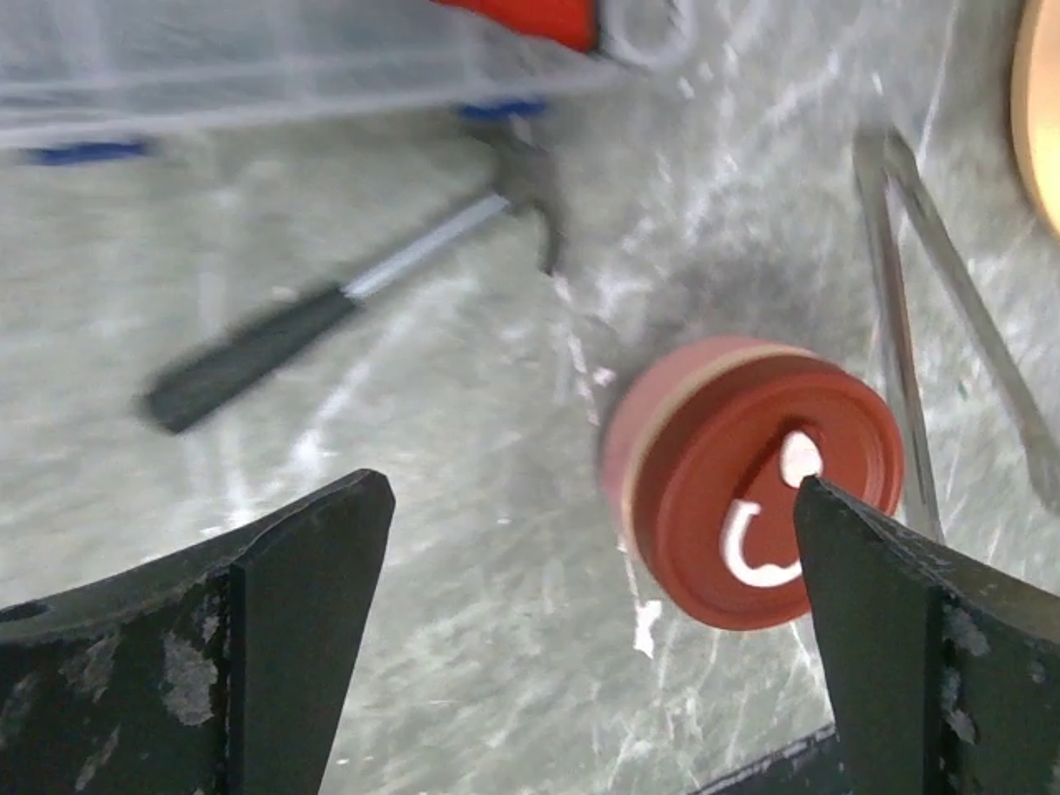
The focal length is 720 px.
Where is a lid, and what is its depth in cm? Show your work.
Pixel: (784, 421)
Edges: (669, 595), (854, 378)
Apparent span = √((854 - 669)² + (595 - 378)²) = 285 px
Physical span ≈ 10.8 cm
Distance from the camera = focal length × physical span / apparent span = 720 × 10.8 / 285 = 27.3 cm
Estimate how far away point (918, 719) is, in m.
0.088
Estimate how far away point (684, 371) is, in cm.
27.1
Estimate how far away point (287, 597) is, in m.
0.103
